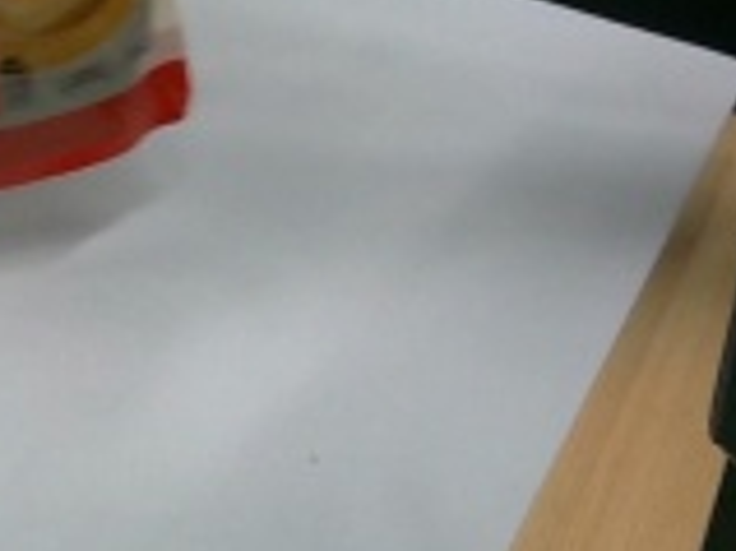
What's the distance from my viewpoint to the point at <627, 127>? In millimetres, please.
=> Approx. 468 millimetres.
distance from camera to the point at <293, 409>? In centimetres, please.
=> Approx. 27.5 centimetres.
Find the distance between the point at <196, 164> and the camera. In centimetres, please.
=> Approx. 36.8 centimetres.
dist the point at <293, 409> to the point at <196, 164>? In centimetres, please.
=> Approx. 12.8 centimetres.
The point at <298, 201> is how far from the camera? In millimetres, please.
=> Approx. 361 millimetres.
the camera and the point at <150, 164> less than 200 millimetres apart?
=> No.
